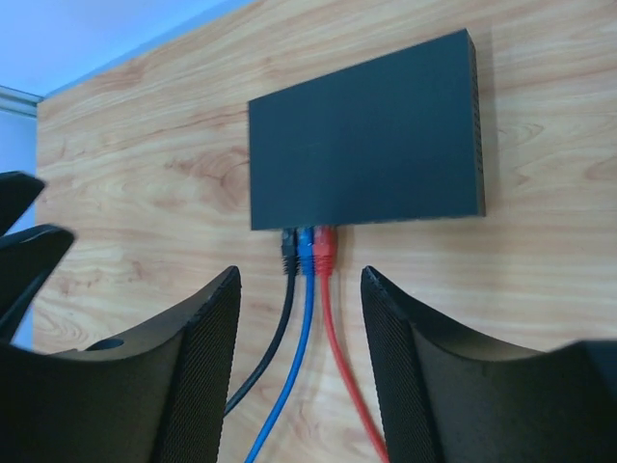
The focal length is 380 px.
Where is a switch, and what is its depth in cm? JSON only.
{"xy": [365, 145], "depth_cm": 22.6}
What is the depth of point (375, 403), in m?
0.246
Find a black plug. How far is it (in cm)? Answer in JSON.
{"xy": [286, 246], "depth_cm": 26.9}
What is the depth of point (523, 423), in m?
0.045
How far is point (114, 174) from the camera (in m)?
0.442
